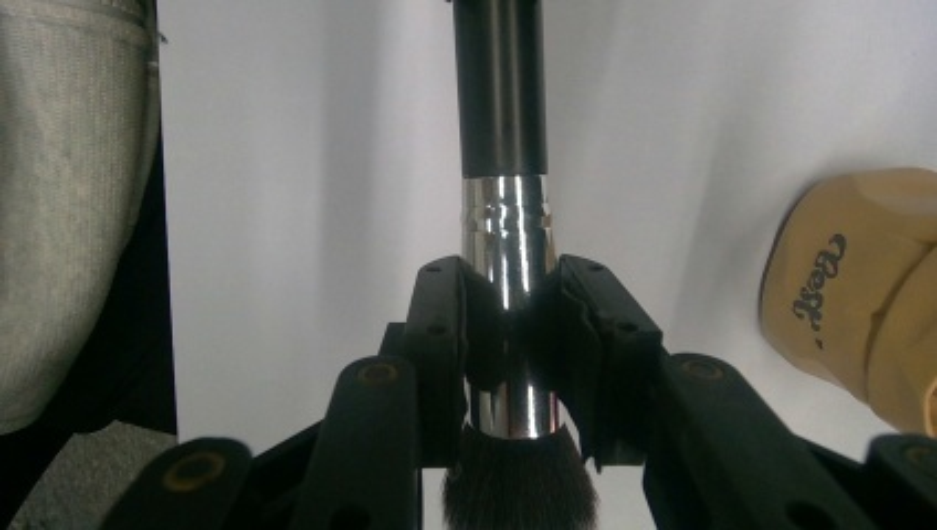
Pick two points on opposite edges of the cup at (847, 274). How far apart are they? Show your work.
True span ≈ 7.7 cm
Endpoints: (847, 173), (847, 389)
Span in the image = 389 - 173 = 216 px
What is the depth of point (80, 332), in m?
0.231
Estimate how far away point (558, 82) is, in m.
0.176
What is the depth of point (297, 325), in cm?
19.9
